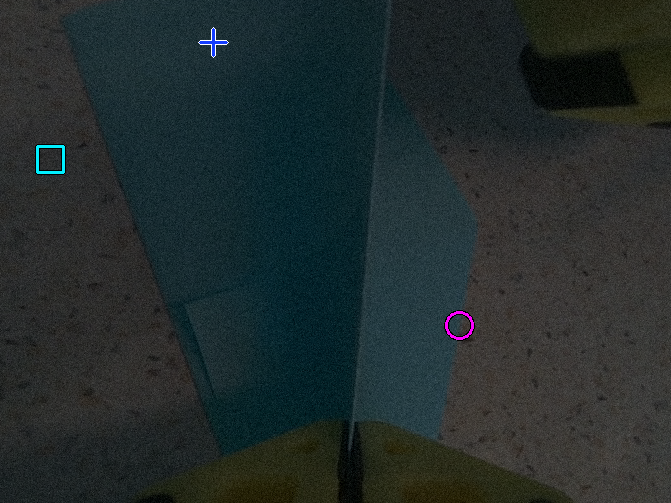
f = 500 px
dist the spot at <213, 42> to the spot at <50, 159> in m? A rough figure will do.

That's roughly 0.06 metres.

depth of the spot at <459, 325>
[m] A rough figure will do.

0.14 metres, roughly.

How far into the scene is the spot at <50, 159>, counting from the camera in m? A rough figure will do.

Estimated at 0.12 metres.

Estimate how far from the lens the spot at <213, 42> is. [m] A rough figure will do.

The spot at <213, 42> sits about 0.15 metres away.

